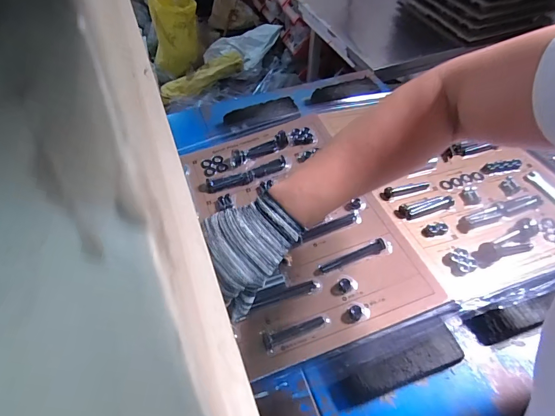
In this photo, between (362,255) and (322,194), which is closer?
(322,194)

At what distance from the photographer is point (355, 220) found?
0.53 m

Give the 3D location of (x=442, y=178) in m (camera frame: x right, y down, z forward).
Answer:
(0.266, -0.048, 0.603)

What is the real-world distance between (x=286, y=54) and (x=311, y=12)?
1275mm

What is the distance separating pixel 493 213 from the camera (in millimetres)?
557

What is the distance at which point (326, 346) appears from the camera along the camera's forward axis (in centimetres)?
42.7

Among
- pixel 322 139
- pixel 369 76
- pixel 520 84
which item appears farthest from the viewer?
pixel 369 76

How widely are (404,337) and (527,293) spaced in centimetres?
17.3

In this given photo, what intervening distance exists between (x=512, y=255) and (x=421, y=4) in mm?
1268

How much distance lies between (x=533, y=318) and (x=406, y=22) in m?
1.26

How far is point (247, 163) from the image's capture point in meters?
0.60

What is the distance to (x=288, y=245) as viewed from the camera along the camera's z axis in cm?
37.4

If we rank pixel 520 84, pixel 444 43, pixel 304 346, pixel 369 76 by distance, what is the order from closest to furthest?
1. pixel 520 84
2. pixel 304 346
3. pixel 369 76
4. pixel 444 43

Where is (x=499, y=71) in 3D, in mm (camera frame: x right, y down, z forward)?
(190, -118, 323)

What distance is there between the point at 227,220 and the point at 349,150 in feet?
0.47

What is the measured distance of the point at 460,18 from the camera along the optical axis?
47.69 inches

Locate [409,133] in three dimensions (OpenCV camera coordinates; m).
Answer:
(0.126, -0.073, 0.355)

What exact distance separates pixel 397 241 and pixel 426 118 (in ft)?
0.69

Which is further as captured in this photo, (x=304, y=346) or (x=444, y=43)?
(x=444, y=43)

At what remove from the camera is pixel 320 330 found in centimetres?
43.9

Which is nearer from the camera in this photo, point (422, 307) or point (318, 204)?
point (318, 204)

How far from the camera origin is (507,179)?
610 mm

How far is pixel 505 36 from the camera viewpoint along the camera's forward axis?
1.22 metres
